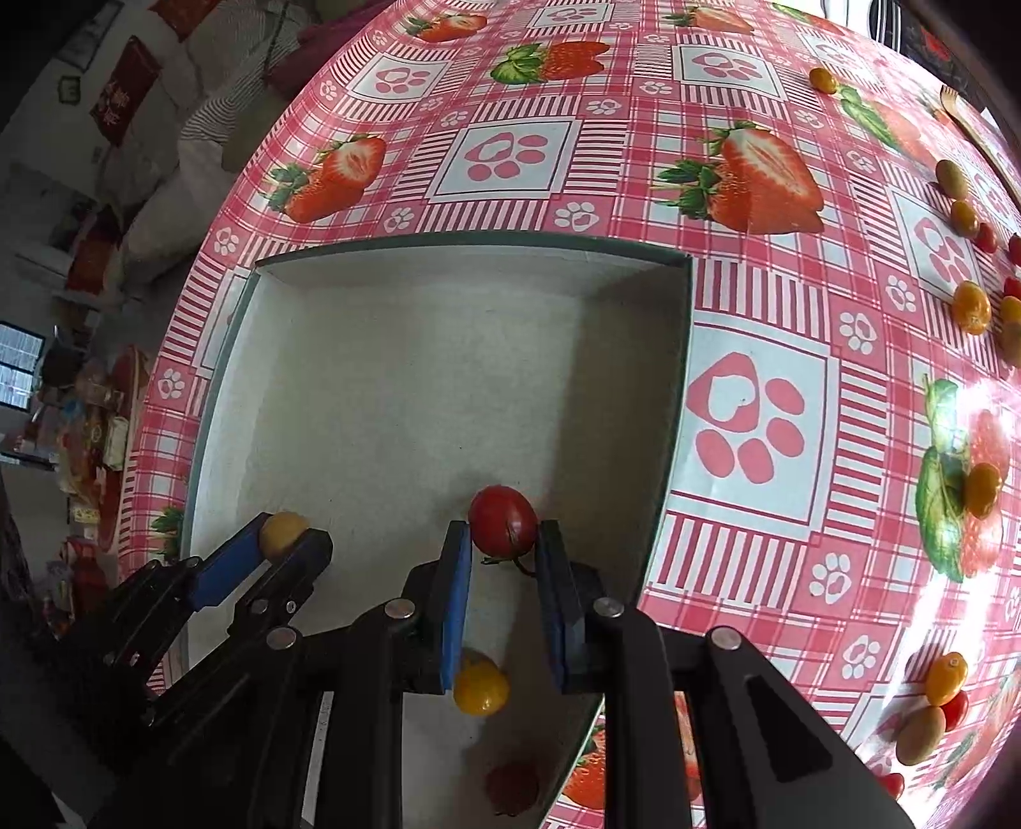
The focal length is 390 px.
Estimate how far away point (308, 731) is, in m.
0.06
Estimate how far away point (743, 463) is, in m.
0.11
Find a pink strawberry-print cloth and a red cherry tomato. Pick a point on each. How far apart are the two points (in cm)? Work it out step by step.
Pink strawberry-print cloth: pixel (753, 409), depth ≈ 11.4 cm
Red cherry tomato: pixel (503, 520), depth ≈ 11.6 cm
Difference in the image plane ≈ 9.2 cm
Depth difference = 11.6 − 11.4 = 0.2 cm
Distance = √(difference in the image plane² + depth difference²) = √(9.2² + 0.2²) = 9.2 cm
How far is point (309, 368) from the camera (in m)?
0.18
